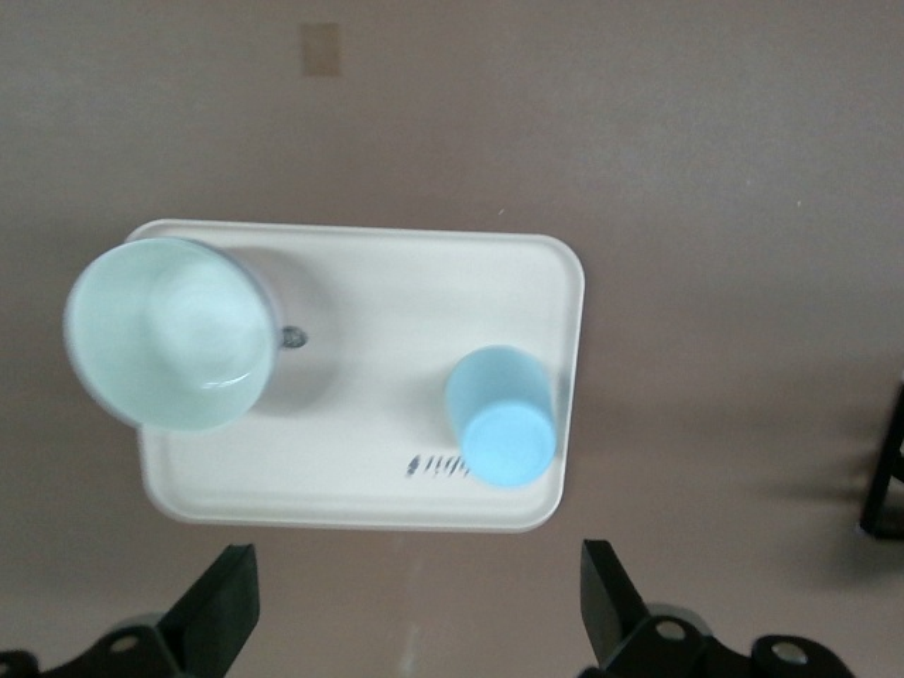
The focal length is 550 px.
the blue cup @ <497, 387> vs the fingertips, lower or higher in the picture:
higher
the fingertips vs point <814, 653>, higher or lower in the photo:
higher
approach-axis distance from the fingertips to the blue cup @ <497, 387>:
171 mm
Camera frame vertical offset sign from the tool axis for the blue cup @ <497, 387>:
up
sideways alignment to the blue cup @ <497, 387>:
right by 35 mm
